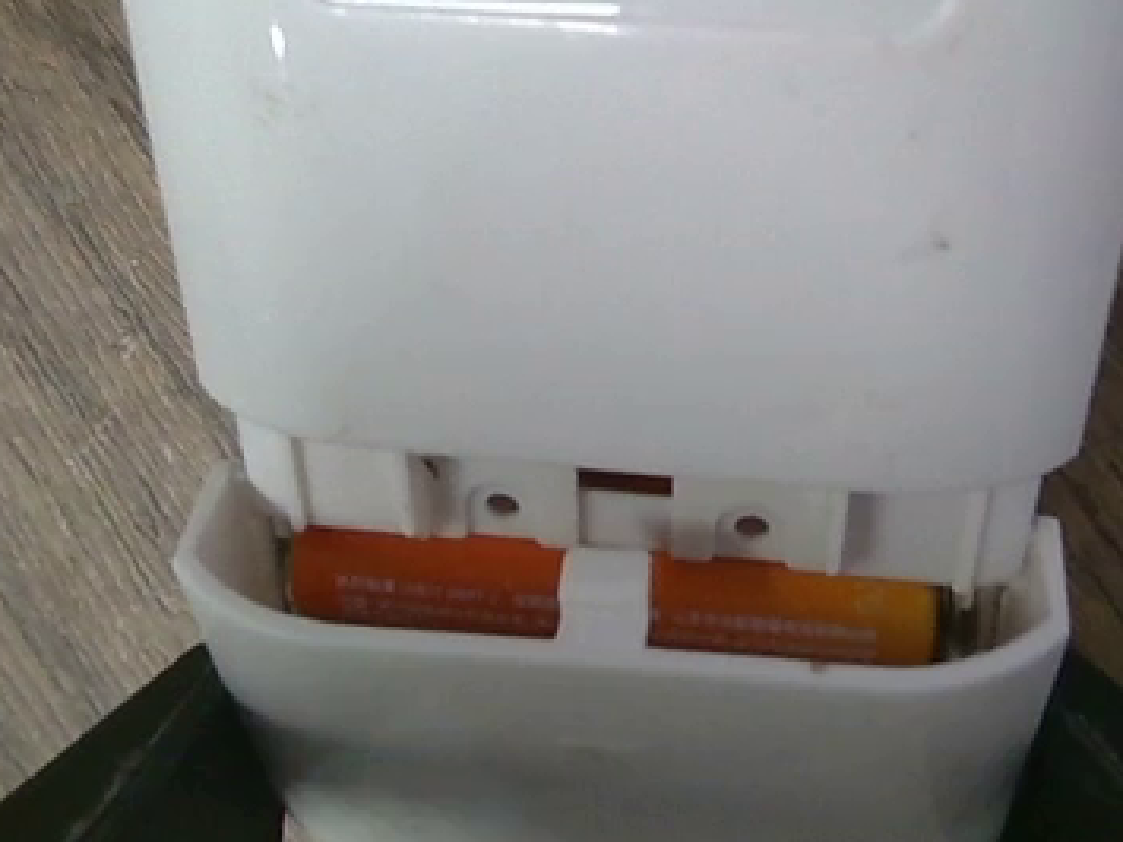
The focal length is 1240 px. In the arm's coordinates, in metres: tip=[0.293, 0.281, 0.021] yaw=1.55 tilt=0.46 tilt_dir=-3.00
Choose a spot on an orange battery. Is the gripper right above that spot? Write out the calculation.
Orange battery: pixel (495, 587)
Spot straight below the gripper: (688, 718)
Error right in the image: about -0.011 m
Error up in the image: about 0.014 m
Image right, in the arm's axes = (cos(yaw), sin(yaw)) = (cos(1.55), sin(1.55)) = (0.021, 1.000)
Image up, in the arm's axes = (-sin(yaw), cos(yaw)) = (-1.000, 0.021)
Move = error right * image right + error up * image up = -0.011 * (0.021, 1.000) + 0.014 * (-1.000, 0.021) = (-0.014, -0.011) m
New position = tip + move = (0.293, 0.281) + (-0.014, -0.011) = (0.279, 0.270) m
Length of the move = sqrt((-0.014)^2 + (-0.011)^2) = 0.018 m
Lined up (within 0.02 m)? 0.018 < 0.02, so yes
